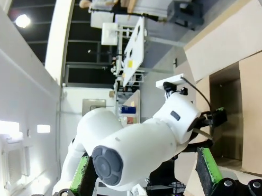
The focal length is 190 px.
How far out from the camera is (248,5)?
32.8cm

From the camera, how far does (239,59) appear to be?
405 millimetres

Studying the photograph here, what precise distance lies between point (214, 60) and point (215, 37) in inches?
2.51

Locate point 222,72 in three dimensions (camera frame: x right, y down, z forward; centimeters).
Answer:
(25.1, -7.5, 48.9)

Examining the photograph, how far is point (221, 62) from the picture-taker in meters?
0.470

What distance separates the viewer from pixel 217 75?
51.6cm

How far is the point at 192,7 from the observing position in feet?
4.383

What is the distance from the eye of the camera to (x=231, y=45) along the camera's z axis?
0.418 m

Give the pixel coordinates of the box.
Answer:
(261, 114)

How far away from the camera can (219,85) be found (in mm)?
602

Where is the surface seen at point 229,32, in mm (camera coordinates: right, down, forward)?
(237, -165, 408)

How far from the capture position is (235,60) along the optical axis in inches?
16.49
